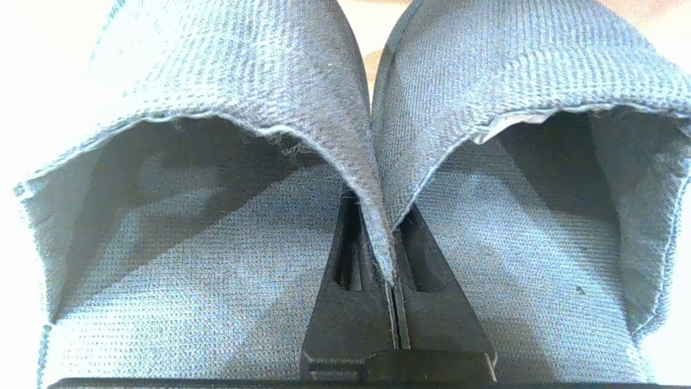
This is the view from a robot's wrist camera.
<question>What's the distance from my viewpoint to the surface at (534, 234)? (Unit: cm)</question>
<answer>Looks like 14.0cm.</answer>
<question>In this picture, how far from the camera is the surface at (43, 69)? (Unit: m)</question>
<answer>Close to 0.436m.</answer>
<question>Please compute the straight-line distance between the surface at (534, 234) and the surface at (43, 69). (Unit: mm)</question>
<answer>They're about 574mm apart.</answer>
